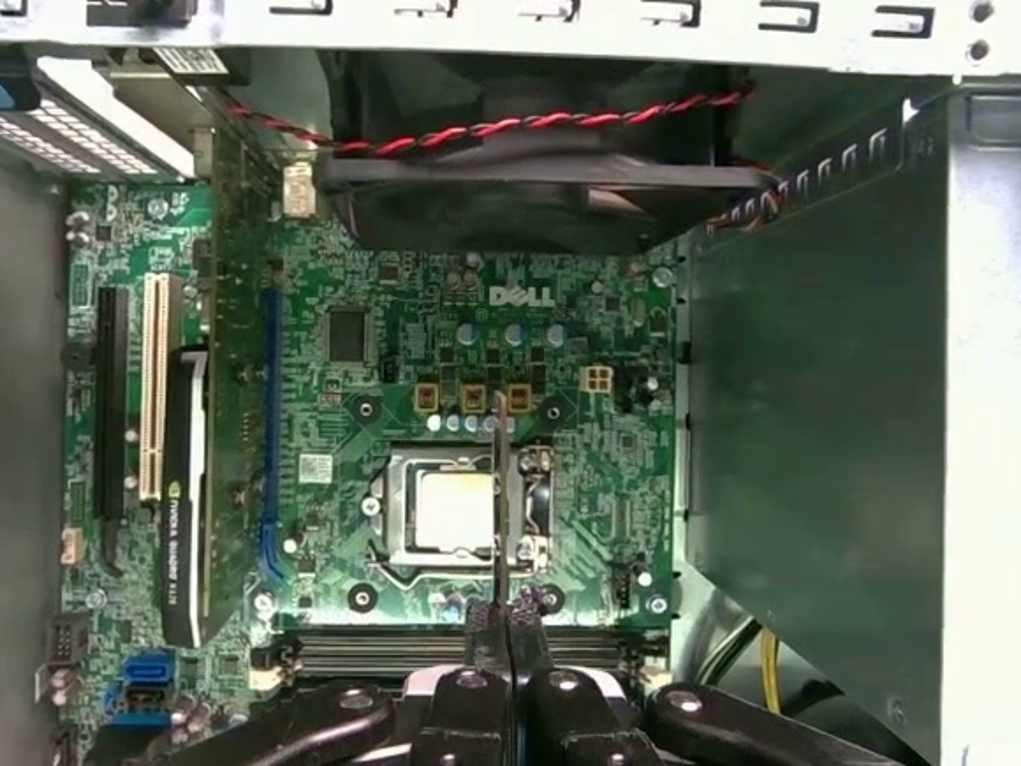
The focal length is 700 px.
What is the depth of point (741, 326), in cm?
24.2
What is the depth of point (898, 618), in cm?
15.5
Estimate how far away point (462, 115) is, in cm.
13.8
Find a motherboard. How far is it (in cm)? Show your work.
Position in the image: (291, 398)
Edges: (65, 453), (672, 460)
Apparent size = √((672 − 65)² + (460 − 453)²) = 607 px
Physical size ≈ 24.3 cm
Depth = focal length × physical size ÷ apparent size = 700 × 24.3 ÷ 607 = 28.0 cm
